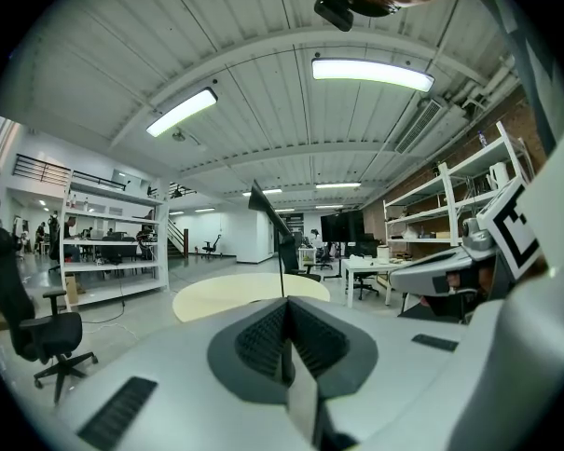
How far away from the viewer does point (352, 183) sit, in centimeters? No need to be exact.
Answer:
Maybe 374 centimeters.
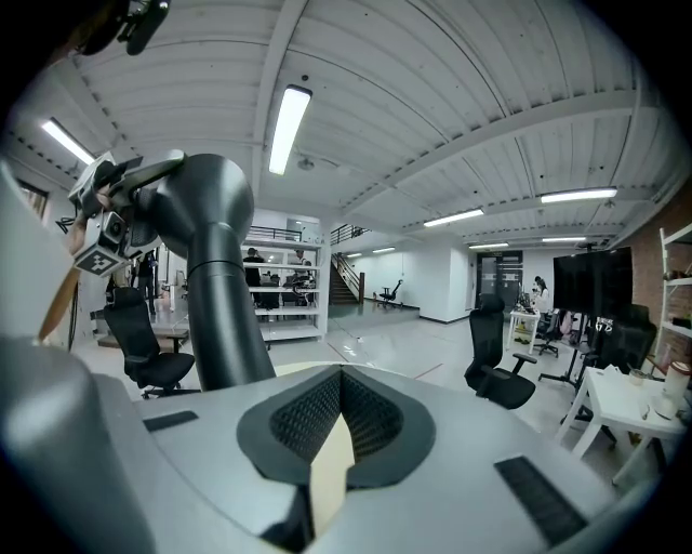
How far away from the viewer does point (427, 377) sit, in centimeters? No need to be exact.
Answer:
Maybe 215 centimeters.
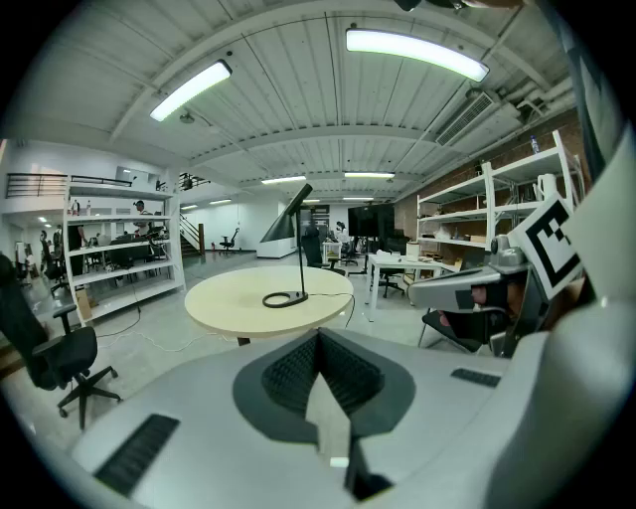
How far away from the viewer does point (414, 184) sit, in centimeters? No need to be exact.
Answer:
Maybe 441 centimeters.
